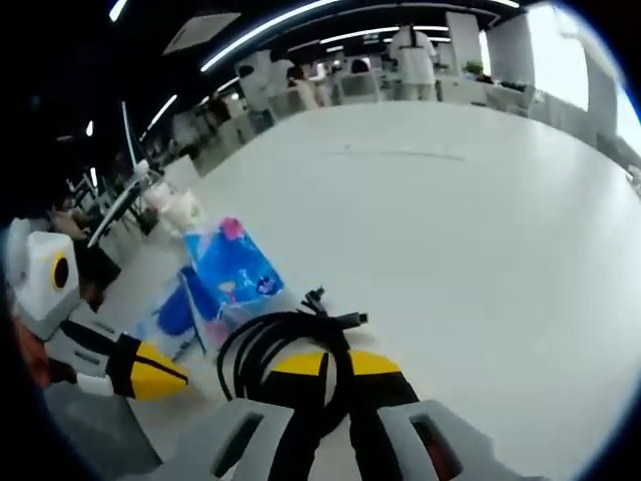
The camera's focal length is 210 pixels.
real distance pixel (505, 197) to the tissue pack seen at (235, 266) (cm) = 34.0
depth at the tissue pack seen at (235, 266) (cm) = 19.8
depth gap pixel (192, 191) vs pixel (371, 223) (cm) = 30.4
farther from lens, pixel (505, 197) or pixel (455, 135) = pixel (455, 135)
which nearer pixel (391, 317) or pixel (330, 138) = pixel (391, 317)
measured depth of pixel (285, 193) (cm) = 33.3
